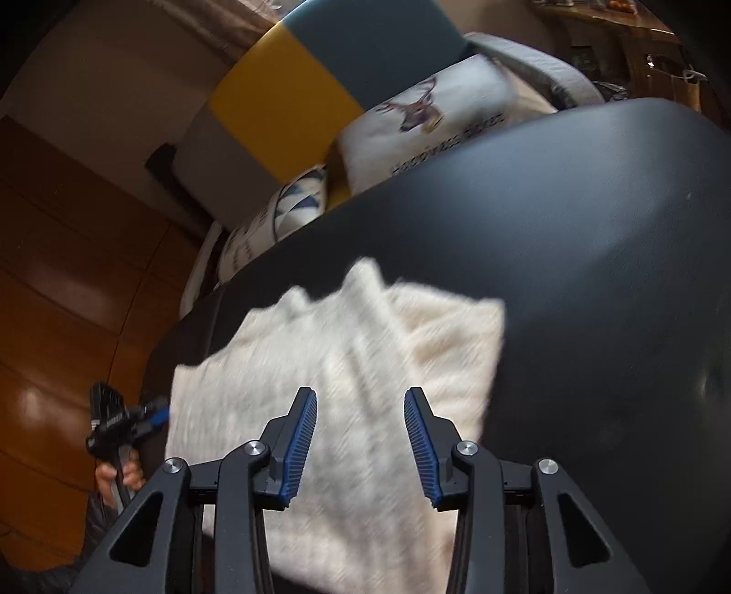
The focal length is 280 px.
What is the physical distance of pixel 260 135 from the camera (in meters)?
0.731

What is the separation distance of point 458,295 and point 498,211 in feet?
0.283

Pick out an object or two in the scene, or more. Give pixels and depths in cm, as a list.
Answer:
- black seat (594, 274): 14.1 cm
- sweater (357, 366): 20.8 cm

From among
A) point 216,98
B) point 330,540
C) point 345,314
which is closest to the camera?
point 330,540

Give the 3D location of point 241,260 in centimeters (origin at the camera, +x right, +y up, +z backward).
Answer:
(-37.9, 18.1, -82.7)

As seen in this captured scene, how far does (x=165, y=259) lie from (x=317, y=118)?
3.613 feet

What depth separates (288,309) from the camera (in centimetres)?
30.8

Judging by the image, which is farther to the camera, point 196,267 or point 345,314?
point 196,267

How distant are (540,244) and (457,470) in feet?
0.591

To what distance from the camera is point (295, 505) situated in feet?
0.644

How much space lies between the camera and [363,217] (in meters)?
0.324

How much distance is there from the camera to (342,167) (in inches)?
30.45

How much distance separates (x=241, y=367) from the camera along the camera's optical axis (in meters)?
0.303

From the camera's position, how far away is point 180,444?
335 millimetres

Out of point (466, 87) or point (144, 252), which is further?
point (144, 252)

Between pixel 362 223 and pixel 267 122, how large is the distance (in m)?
0.687

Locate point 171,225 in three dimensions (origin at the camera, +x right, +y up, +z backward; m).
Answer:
(-1.075, 0.519, -1.270)

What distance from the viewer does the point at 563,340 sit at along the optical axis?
0.144 m
